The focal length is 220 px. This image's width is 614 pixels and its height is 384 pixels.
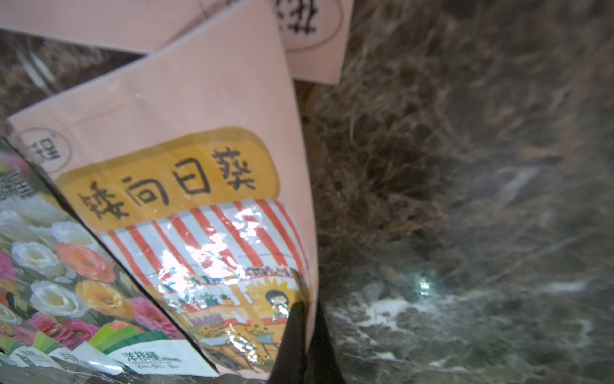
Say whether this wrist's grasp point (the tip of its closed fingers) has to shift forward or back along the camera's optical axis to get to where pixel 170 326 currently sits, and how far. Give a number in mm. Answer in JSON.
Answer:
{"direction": "forward", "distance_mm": 38}

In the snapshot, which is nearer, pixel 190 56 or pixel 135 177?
pixel 190 56

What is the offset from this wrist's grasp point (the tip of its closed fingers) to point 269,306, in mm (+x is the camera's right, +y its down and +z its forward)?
(-17, 0, 5)

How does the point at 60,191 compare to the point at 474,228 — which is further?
the point at 60,191

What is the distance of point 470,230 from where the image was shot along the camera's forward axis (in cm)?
6.2

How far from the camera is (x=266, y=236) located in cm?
7.7

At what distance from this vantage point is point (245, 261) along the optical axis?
0.086 meters

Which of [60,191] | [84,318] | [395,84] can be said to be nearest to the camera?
[395,84]

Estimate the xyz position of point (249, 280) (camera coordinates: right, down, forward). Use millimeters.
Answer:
(-24, 36, 92)

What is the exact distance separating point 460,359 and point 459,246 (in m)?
0.063

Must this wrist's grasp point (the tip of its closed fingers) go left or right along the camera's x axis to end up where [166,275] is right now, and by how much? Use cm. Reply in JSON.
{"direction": "left", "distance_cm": 6.6}

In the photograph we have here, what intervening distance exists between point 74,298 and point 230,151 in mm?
164

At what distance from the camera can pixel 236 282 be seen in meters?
0.094

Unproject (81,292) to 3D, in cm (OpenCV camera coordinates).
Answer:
(-13.9, 5.9, 13.3)

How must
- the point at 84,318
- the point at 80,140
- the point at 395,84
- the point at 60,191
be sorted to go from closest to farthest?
the point at 395,84
the point at 80,140
the point at 60,191
the point at 84,318

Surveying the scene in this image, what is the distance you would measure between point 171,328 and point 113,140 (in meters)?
0.119

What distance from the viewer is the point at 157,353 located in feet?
0.516

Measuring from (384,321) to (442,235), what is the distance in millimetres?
47

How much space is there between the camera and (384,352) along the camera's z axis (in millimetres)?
103

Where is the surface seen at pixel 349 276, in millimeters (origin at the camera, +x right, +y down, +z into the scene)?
(16, 30, 81)

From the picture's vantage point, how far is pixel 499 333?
0.081m

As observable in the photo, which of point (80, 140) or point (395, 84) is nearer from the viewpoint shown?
point (395, 84)

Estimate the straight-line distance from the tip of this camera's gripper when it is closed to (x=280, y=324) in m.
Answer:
0.020

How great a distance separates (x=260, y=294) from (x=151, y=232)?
0.168ft

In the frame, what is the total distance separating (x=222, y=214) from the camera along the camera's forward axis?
0.076 metres

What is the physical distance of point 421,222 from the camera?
64mm
